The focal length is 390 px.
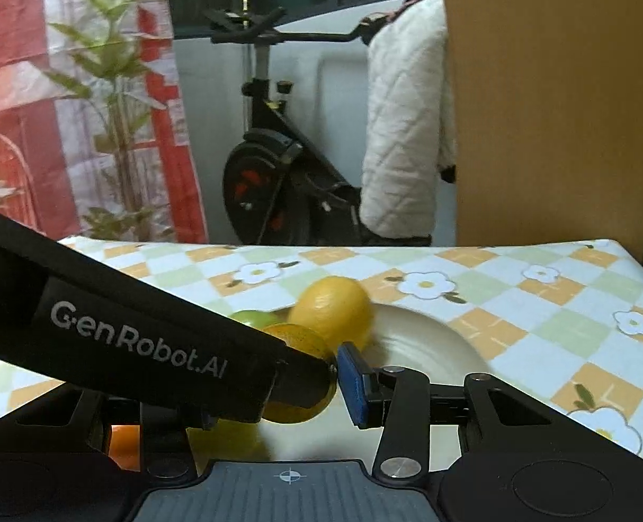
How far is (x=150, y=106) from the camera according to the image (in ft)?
3.309

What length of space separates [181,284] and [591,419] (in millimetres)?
398

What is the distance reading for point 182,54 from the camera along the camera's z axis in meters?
1.357

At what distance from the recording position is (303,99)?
4.726 feet

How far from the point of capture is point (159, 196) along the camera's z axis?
3.603 ft

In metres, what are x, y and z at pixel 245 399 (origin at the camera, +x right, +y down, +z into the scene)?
(-0.015, 0.028, 0.076)

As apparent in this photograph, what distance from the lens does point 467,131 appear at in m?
0.523

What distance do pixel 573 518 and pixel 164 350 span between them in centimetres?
6.8

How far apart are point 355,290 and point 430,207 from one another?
585mm

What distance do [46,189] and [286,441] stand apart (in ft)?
3.268

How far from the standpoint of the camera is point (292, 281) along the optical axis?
398mm

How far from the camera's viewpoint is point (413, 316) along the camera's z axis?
26.7cm

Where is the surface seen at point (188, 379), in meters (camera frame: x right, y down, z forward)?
(-0.023, 0.021, 0.064)

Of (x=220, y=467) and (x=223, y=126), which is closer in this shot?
(x=220, y=467)

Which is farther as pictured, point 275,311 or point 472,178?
point 472,178

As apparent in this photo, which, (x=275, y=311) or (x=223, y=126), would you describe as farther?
(x=223, y=126)

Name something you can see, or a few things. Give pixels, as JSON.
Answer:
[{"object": "orange", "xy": [297, 340]}]

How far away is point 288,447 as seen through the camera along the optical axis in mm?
200
